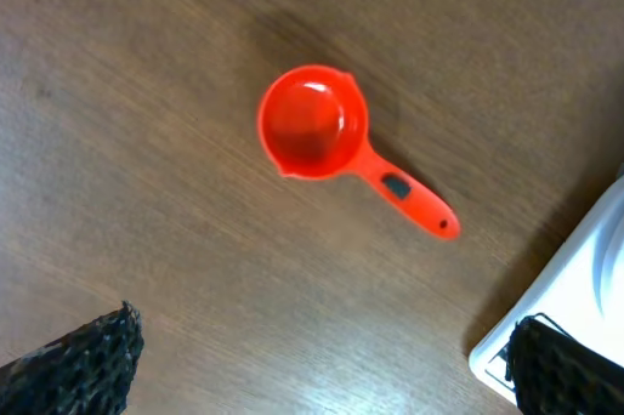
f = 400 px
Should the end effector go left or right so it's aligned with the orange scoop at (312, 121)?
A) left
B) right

A)

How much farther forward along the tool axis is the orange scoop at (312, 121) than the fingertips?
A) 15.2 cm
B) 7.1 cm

A)

